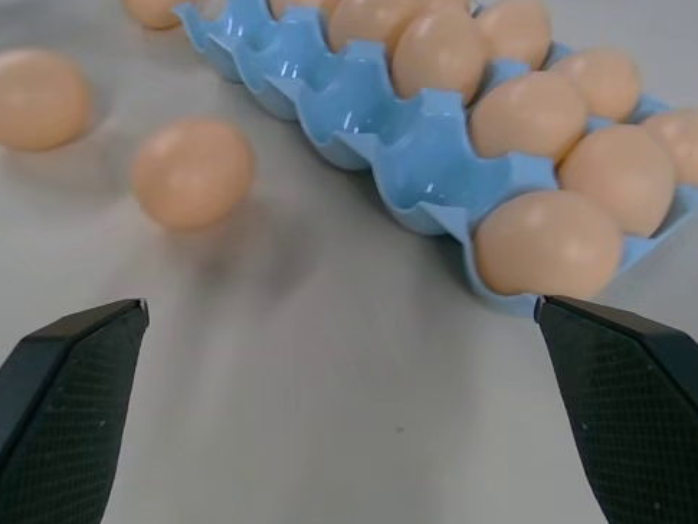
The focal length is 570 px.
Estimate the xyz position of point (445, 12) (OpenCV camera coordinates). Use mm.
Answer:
(44, -113, 261)

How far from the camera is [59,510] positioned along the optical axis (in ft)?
0.209

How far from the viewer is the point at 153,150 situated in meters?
0.205

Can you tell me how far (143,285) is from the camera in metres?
0.207

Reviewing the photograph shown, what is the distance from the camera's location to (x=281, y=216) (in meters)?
0.239

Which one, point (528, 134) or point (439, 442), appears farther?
point (528, 134)

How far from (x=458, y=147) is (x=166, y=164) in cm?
11.3

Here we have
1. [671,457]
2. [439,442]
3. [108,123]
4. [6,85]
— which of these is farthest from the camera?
[108,123]

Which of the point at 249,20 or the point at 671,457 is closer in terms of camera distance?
the point at 671,457

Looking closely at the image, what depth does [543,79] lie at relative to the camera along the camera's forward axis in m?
0.245

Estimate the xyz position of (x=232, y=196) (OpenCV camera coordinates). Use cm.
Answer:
(-4.4, -2.5, 21.4)

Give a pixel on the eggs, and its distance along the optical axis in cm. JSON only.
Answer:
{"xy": [192, 172], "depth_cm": 20.2}

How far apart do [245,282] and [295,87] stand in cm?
9.7

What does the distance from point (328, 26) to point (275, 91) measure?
0.052m

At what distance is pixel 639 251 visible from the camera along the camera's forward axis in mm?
211

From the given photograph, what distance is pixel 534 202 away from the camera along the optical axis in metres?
0.199

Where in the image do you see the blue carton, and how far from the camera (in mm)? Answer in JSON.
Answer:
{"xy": [418, 164], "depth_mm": 232}

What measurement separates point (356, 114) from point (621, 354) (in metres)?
0.194

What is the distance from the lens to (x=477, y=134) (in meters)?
0.252
